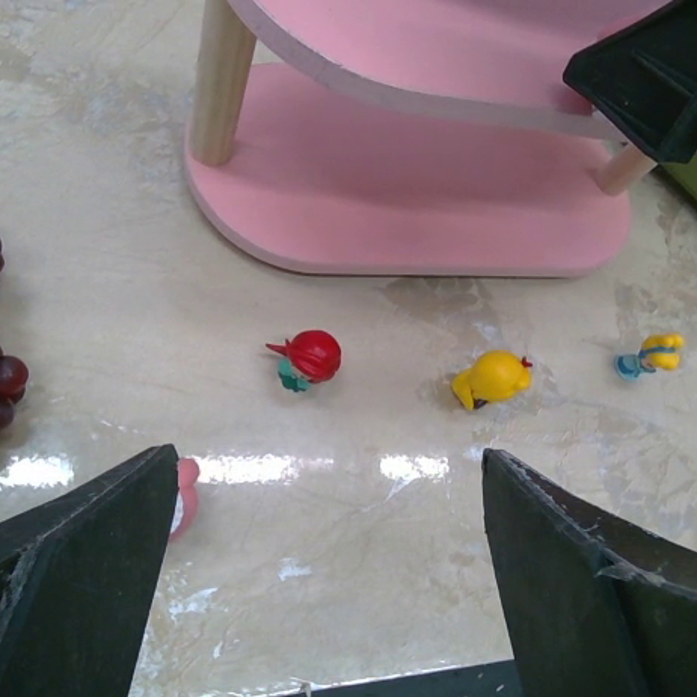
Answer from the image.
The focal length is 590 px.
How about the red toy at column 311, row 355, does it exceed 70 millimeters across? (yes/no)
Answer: No.
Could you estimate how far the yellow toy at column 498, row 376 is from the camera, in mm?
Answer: Somewhere near 398 millimeters.
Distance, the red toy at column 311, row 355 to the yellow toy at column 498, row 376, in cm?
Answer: About 12.9 centimeters.
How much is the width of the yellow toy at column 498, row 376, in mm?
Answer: Roughly 33 millimeters.
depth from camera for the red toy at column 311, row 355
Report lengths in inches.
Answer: About 14.3 inches.
